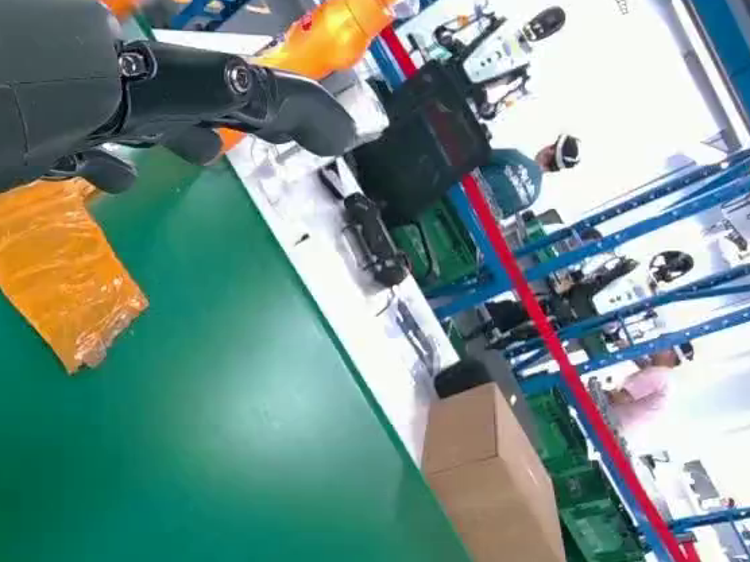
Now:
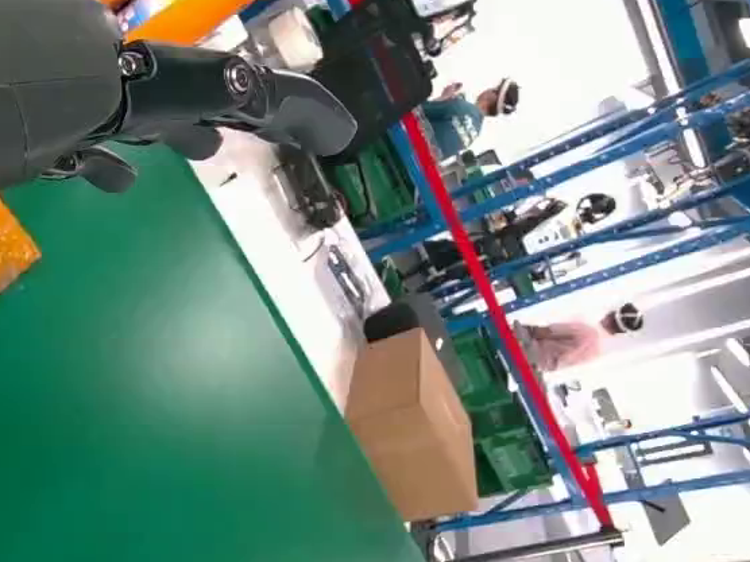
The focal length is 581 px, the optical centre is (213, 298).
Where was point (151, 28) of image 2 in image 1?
hidden
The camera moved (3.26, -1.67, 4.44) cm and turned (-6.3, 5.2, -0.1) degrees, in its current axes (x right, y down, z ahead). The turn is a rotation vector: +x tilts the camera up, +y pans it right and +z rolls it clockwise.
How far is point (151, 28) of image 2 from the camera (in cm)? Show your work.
In image 1: hidden, so can't triangulate
Depth by eye ≈ 59.0 cm
